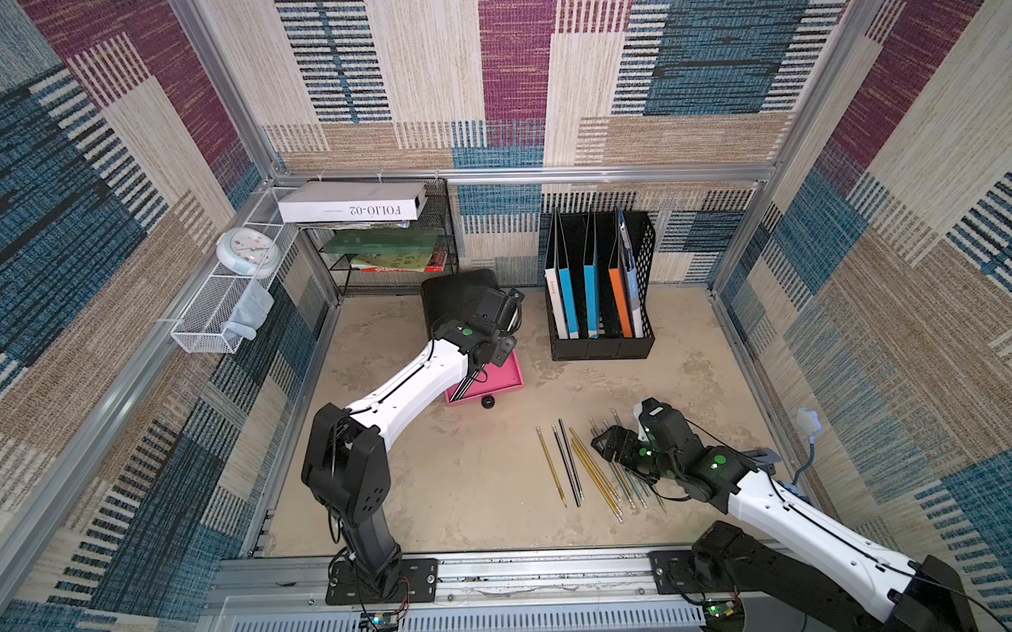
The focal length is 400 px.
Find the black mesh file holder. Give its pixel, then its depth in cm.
(640, 224), 105.2 cm
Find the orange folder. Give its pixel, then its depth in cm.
(614, 274), 86.7 cm
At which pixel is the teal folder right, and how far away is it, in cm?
(591, 268), 84.2 cm
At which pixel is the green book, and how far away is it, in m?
(415, 239), 1.045 m
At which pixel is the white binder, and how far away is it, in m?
(554, 288), 0.882 m
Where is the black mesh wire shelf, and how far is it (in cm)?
(358, 258), 101.6 cm
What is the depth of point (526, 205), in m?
1.05
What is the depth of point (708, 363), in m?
1.06
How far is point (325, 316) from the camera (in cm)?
123.7
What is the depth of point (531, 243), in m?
1.15
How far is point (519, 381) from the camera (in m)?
0.89
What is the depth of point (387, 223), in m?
0.82
